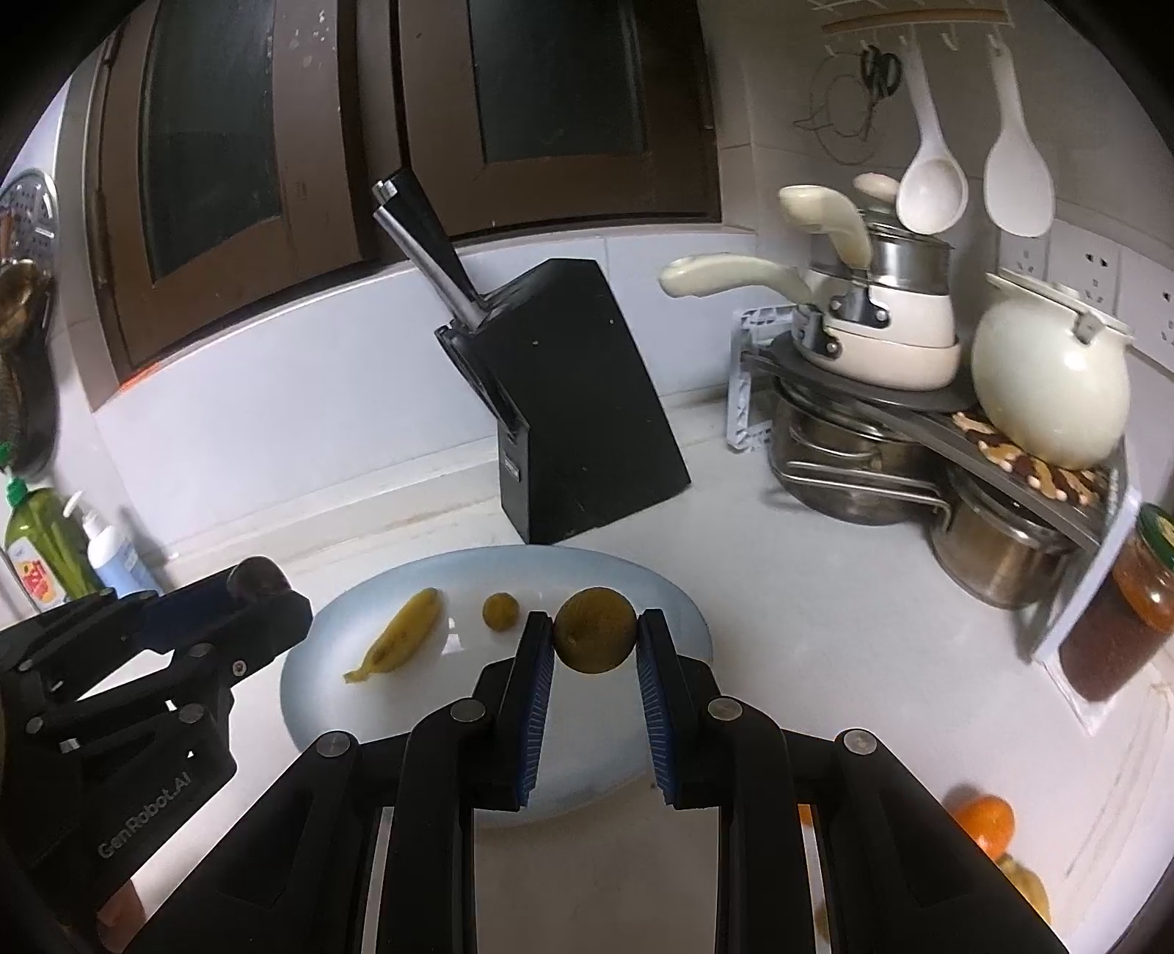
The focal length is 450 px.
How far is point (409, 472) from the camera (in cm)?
43.0
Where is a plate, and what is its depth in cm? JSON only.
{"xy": [593, 740], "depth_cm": 24.3}
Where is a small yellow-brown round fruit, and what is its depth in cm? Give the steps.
Location: (596, 621)
Edges: (594, 587), (594, 673)
Size in pixels = 673 - 587 = 86 px
True size ≈ 2.3 cm
Depth = focal length · true size / size in pixels = 450 · 2.3 / 86 = 12.0 cm
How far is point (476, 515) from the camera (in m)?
0.447
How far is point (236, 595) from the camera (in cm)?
12.0
